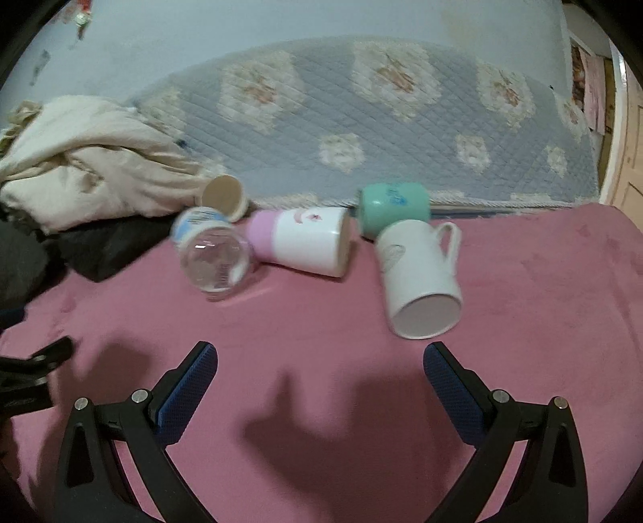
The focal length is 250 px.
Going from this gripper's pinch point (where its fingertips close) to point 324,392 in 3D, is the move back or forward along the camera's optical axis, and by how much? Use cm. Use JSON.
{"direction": "forward", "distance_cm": 5.1}

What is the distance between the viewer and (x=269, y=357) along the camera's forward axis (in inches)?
7.97

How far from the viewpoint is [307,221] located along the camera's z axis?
0.247 metres

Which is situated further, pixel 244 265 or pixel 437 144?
pixel 437 144

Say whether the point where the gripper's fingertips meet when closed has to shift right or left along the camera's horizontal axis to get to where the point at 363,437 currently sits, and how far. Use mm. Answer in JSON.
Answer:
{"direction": "right", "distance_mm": 30}

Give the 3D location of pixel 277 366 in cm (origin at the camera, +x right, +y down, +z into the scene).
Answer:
(-3.7, 8.0, 19.6)

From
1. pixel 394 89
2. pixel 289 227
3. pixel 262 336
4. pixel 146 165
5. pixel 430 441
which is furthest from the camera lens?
pixel 394 89

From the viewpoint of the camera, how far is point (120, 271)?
298mm

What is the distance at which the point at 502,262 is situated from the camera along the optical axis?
276mm

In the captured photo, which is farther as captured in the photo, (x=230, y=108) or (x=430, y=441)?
(x=230, y=108)

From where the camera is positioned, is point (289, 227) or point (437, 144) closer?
point (289, 227)

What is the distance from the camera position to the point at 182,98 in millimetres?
411

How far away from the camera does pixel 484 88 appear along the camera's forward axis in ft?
1.140

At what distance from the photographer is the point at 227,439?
0.469 feet

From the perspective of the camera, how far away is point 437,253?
0.227 meters

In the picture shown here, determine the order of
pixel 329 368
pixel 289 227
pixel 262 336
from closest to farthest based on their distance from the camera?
pixel 329 368, pixel 262 336, pixel 289 227

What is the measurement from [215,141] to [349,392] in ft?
1.791

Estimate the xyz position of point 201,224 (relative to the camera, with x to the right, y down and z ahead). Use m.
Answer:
(-0.124, -0.048, 0.231)

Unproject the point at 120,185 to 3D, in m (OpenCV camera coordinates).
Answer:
(-0.323, -0.139, 0.282)

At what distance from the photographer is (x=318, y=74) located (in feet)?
1.268

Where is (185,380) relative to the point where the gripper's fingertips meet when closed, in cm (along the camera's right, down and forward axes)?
(-5.2, 0.4, -5.4)

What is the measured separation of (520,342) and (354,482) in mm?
199

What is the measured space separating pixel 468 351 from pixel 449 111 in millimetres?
476

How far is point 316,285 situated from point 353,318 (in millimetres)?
59

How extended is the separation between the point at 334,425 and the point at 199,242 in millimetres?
205

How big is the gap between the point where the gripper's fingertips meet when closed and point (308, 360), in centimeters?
8.4

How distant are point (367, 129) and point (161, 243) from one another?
43.9 centimetres
